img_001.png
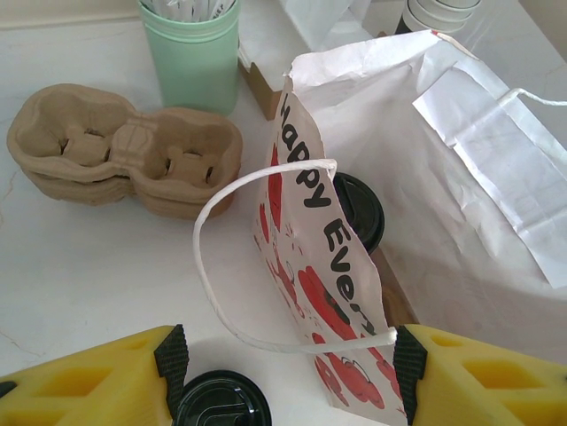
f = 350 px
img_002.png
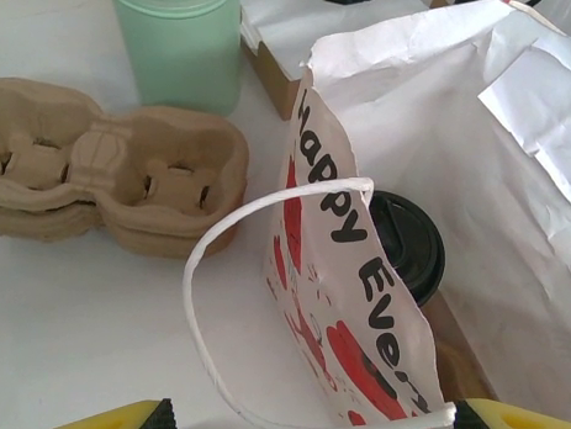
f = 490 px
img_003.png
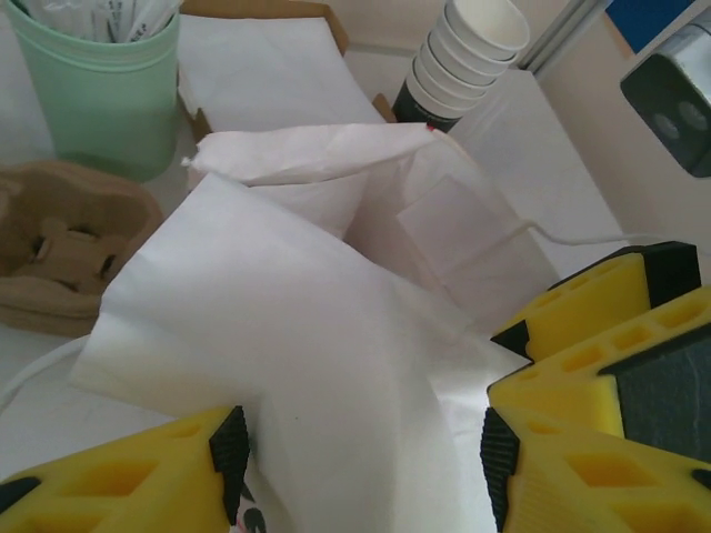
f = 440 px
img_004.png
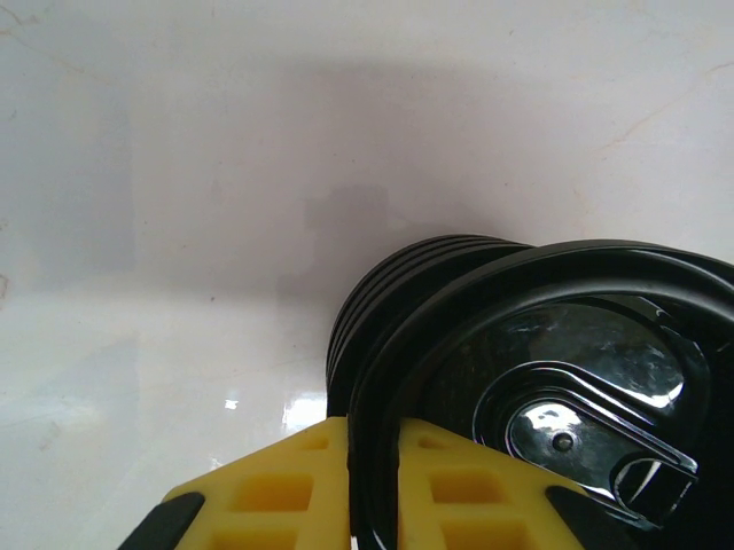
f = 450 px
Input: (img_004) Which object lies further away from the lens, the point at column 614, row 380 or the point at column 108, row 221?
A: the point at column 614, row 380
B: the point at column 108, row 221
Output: B: the point at column 108, row 221
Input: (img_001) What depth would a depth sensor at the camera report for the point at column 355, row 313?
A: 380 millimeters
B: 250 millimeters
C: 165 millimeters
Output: C: 165 millimeters
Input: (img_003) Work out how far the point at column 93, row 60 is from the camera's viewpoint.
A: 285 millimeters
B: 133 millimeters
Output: A: 285 millimeters
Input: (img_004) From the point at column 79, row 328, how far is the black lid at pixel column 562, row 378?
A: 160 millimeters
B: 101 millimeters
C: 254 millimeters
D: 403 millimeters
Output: A: 160 millimeters
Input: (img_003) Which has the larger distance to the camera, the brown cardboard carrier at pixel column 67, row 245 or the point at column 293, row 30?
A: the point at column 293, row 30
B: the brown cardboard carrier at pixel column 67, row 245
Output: A: the point at column 293, row 30
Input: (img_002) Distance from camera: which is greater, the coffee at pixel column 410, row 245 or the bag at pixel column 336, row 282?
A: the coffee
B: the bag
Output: A: the coffee
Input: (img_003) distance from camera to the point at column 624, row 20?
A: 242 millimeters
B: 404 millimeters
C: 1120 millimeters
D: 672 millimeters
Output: D: 672 millimeters
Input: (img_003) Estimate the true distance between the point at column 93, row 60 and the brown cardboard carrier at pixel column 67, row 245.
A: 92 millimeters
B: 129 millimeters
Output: B: 129 millimeters
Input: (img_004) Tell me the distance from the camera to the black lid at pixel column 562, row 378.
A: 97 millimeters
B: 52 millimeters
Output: A: 97 millimeters
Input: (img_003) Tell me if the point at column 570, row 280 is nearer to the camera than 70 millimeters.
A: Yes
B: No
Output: B: No
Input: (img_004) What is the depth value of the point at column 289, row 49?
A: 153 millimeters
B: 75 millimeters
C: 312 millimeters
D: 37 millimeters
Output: A: 153 millimeters
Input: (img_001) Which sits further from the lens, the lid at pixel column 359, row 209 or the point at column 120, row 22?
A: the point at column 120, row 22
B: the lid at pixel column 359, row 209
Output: A: the point at column 120, row 22
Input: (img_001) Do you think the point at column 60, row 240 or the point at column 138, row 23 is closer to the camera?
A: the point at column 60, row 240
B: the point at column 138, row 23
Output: A: the point at column 60, row 240
